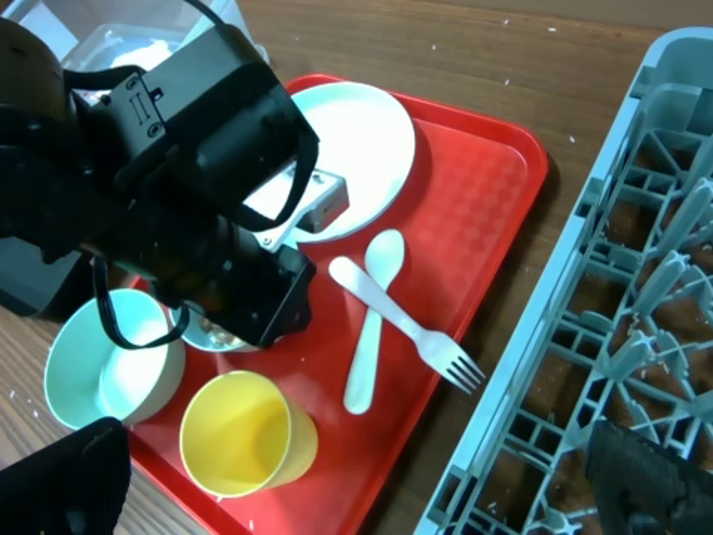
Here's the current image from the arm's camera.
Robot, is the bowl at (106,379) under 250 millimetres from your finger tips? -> No.
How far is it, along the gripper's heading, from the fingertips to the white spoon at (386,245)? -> 312 millimetres.
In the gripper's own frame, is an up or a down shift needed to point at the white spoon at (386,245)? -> Down.
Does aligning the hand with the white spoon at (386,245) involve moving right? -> Yes.
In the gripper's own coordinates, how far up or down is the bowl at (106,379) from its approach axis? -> 202 millimetres down.
